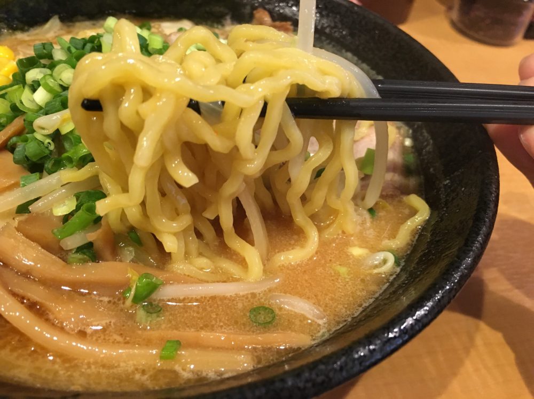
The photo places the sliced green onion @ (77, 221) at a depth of 22.2 centimeters.
